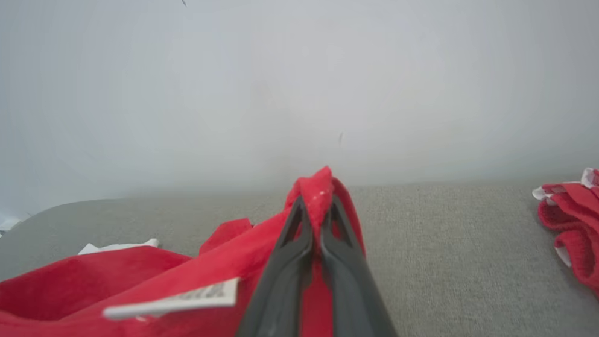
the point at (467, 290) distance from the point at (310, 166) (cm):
27.7
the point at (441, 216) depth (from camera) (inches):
9.9
